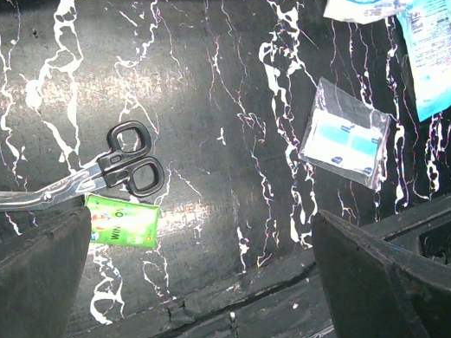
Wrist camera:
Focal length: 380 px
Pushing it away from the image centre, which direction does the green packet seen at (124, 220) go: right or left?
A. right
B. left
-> B
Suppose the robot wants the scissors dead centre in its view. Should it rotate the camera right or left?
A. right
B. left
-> B
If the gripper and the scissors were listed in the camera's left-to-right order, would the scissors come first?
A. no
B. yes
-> B
